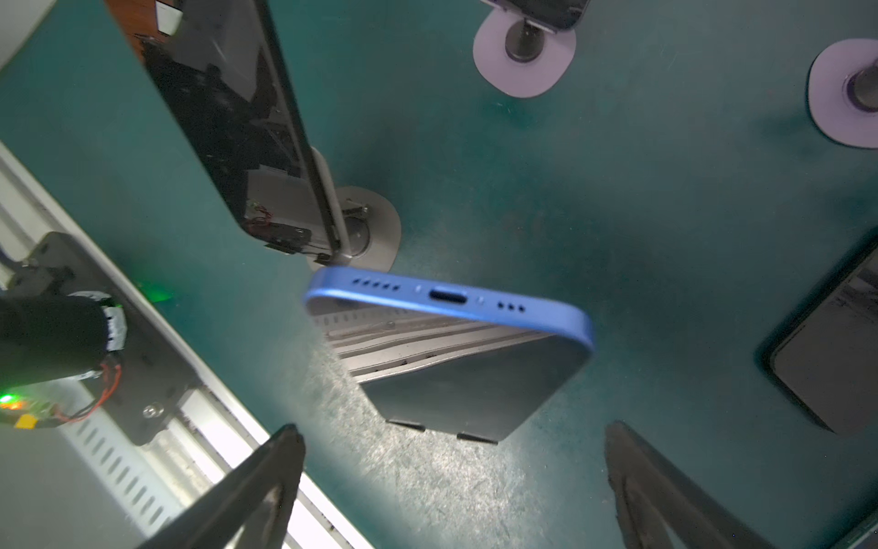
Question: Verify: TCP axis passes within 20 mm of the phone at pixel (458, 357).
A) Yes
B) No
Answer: B

